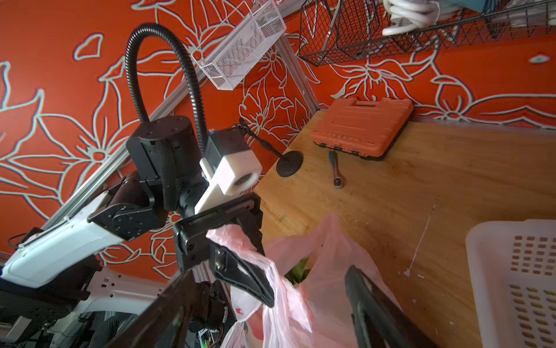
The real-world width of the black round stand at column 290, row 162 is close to 11.4 centimeters.
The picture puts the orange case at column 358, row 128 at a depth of 59.9 centimeters.
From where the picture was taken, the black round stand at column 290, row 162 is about 76.4 centimeters away.
